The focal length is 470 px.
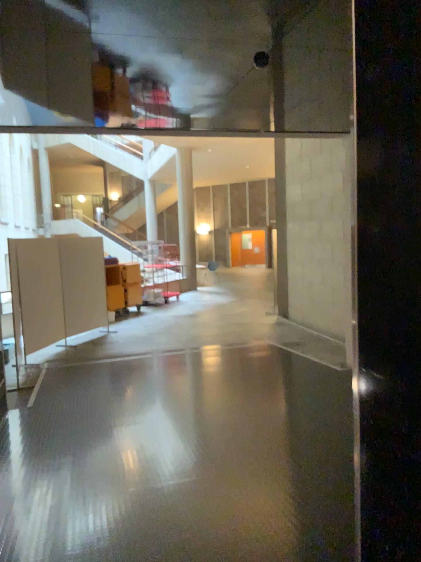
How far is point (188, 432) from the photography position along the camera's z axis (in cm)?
376

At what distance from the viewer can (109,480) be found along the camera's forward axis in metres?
3.00

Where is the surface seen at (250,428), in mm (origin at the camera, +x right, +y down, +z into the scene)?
(312, 1202, 3809)

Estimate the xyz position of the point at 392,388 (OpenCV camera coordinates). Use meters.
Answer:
(0.39, 0.23, 1.01)

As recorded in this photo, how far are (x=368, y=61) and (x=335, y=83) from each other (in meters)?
0.12

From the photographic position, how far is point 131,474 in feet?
10.1

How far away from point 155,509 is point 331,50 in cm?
245

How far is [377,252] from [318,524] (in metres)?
1.91

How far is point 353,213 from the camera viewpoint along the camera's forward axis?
3.63 ft

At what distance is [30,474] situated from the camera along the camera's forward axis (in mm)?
3139

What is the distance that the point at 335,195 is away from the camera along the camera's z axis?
119cm

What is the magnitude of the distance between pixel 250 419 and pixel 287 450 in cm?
66

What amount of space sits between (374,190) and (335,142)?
202 millimetres

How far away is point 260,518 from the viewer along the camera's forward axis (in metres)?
2.49

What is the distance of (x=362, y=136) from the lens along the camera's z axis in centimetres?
106

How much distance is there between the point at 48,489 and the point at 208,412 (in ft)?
5.05

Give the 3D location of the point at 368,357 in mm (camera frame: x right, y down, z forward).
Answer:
(354, 177, 1062)

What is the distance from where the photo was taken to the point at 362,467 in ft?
3.72
